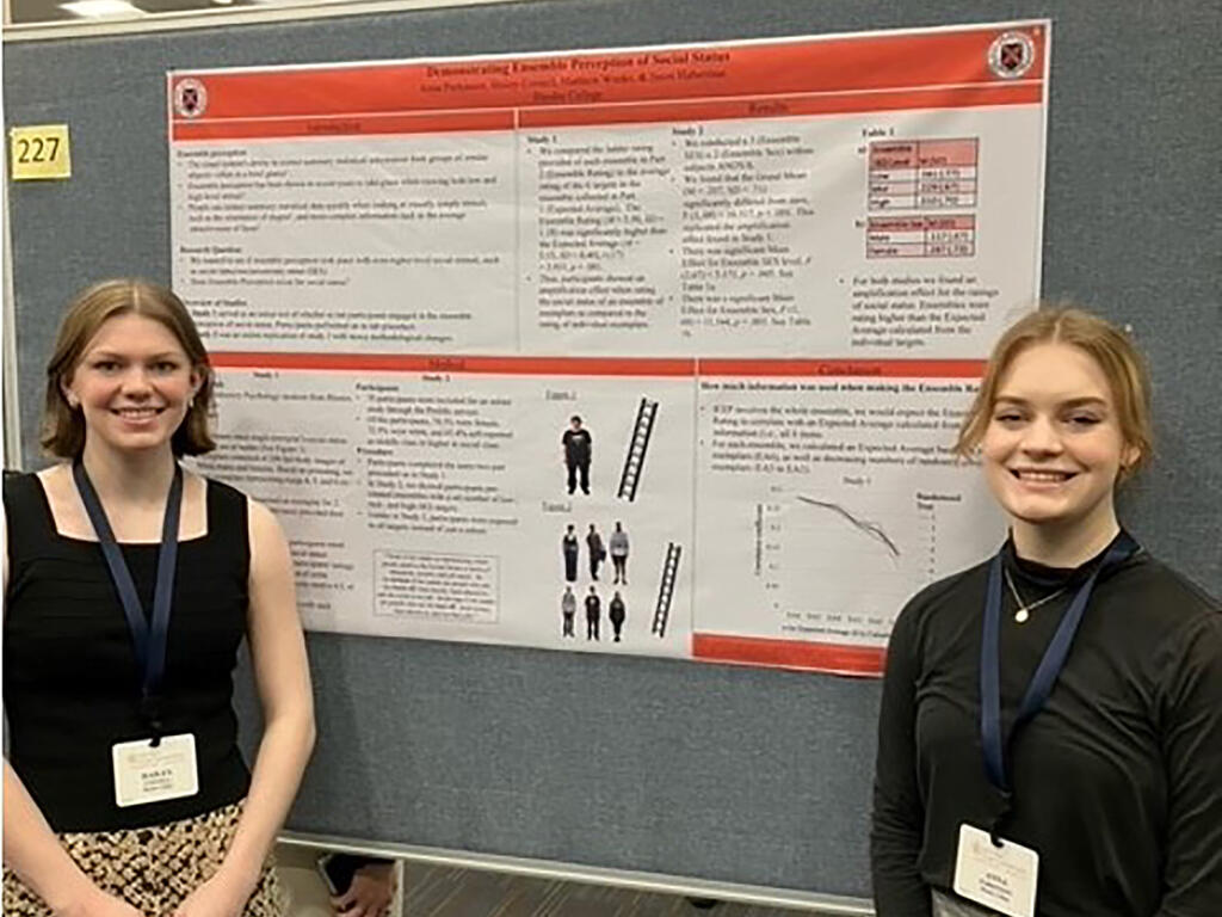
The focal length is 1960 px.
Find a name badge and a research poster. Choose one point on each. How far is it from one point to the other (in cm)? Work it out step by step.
Name badge: pixel (154, 770), depth ≈ 249.2 cm
Research poster: pixel (618, 326), depth ≈ 256.7 cm
Gap across the image ≈ 82.1 cm
Depth gap = 256.7 - 249.2 = 7.5 cm
Total distance = √(gap across the image² + depth gap²) = √(82.1² + 7.5²) = 82.4 cm
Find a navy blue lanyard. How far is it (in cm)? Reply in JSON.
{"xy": [129, 595], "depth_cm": 246.7}
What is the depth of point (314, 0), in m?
2.670
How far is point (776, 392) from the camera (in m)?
2.504
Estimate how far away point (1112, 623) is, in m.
2.177
